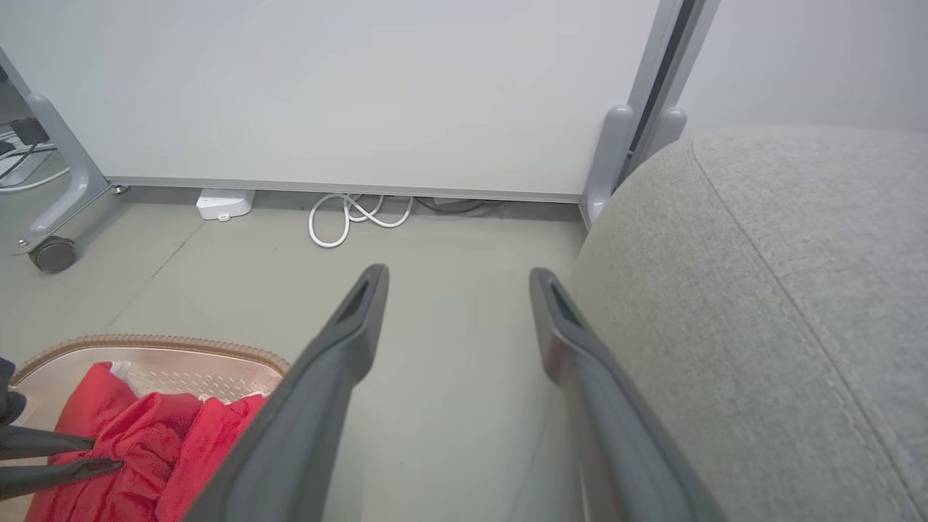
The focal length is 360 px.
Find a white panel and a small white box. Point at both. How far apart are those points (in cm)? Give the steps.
White panel: pixel (362, 88), depth ~ 52.4 cm
Small white box: pixel (224, 203), depth ~ 68.9 cm
Difference in the image plane ~ 35.1 cm
Depth difference = 68.9 - 52.4 = 16.5 cm
Straight-line distance = sqrt(difference in the image plane**2 + depth difference**2) = sqrt(35.1**2 + 16.5**2) = 38.8 cm
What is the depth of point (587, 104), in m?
0.52
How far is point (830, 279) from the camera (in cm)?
14.6
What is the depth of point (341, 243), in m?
0.66
